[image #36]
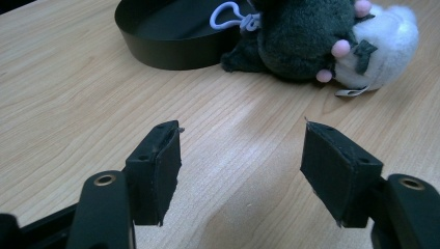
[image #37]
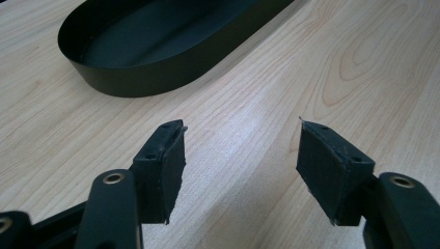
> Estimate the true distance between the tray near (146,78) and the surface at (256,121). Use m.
0.088
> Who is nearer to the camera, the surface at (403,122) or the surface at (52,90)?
surface at (403,122)
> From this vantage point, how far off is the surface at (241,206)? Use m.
0.125
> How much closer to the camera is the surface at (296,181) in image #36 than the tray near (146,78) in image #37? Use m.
0.035
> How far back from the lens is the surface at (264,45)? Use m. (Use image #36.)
0.159
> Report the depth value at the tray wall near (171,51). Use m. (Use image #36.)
0.192
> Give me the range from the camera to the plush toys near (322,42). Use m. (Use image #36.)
0.139
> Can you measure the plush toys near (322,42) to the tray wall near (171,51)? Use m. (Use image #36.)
0.118
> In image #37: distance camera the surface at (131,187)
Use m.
0.063
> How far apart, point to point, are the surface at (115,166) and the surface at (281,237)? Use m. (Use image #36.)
0.114
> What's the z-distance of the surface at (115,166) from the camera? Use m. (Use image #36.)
0.154
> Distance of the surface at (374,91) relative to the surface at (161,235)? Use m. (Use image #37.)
0.169
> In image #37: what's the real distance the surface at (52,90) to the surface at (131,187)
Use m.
0.194
